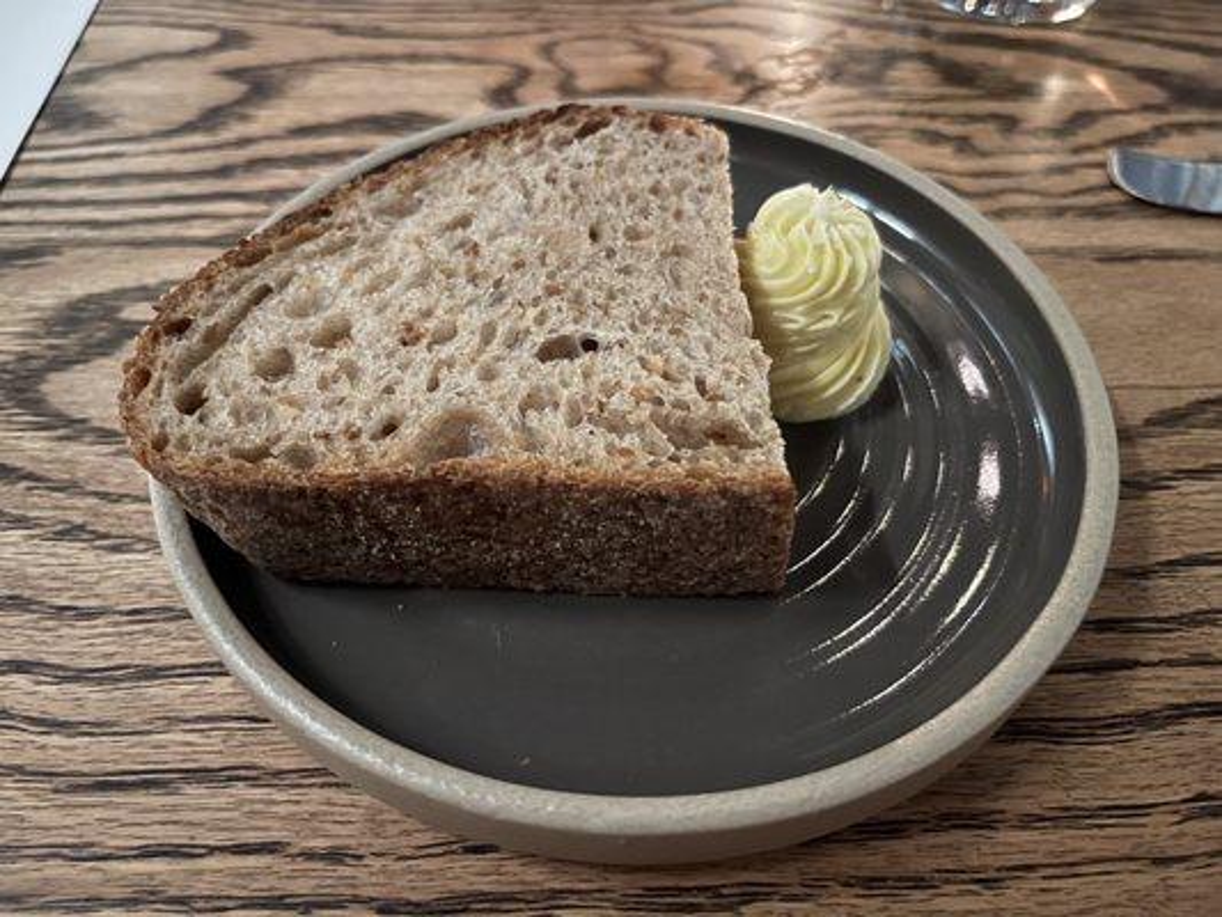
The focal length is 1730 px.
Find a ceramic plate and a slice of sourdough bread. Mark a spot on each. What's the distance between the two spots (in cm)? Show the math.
Ceramic plate: pixel (739, 679), depth ≈ 28.1 cm
Slice of sourdough bread: pixel (482, 372), depth ≈ 29.7 cm
Difference across the image ≈ 6.7 cm
Depth difference = 29.7 - 28.1 = 1.6 cm
Straight-line distance = √(difference across the image² + depth difference²) = √(6.7² + 1.6²) = 6.9 cm
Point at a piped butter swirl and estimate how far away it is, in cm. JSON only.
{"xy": [817, 301], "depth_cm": 31.4}
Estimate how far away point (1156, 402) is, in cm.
34.0
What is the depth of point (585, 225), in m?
0.322
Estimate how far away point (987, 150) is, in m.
0.406
